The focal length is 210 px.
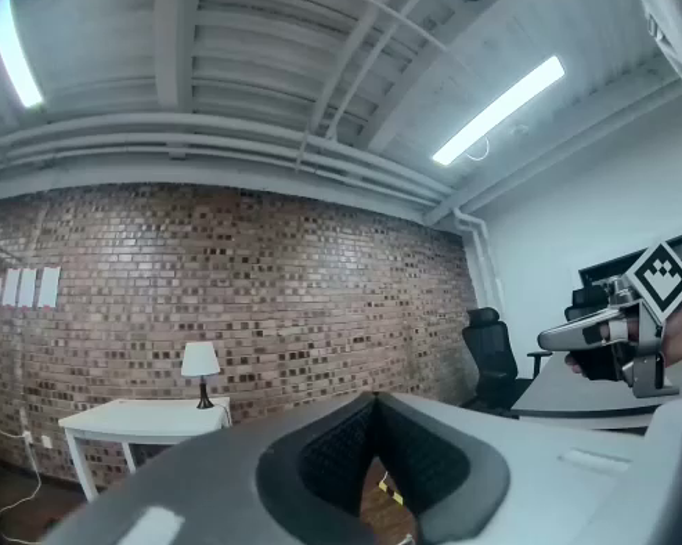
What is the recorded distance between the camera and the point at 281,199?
1.837 metres

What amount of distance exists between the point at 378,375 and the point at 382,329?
41.3 centimetres

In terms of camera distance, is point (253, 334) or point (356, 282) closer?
point (253, 334)

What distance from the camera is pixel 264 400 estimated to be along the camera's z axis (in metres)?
1.266

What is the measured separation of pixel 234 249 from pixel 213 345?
2.291 feet

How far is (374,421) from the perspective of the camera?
0.307ft

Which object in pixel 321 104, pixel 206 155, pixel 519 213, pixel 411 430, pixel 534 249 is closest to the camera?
pixel 411 430

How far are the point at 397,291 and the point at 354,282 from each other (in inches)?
19.36

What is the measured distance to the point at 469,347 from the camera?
149.7 cm

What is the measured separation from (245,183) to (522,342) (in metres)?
3.455

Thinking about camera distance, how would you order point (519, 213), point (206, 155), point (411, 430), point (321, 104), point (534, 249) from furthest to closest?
point (519, 213) > point (534, 249) > point (206, 155) > point (321, 104) > point (411, 430)

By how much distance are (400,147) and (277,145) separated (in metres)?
1.329

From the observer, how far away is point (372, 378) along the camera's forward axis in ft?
5.329

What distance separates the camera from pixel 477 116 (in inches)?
42.28

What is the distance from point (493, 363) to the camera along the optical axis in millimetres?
1397

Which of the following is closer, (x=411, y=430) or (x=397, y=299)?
(x=411, y=430)

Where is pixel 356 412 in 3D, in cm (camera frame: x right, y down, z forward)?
(0.5, 6.7, 8.6)

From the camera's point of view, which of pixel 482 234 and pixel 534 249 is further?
pixel 482 234

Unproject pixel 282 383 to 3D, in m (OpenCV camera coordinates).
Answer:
(-0.431, 0.778, 1.354)

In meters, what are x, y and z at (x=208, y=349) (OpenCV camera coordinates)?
(-0.744, 0.406, 1.032)

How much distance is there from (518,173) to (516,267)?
1148 mm

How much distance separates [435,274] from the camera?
237.3cm

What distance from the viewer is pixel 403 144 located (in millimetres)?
2031
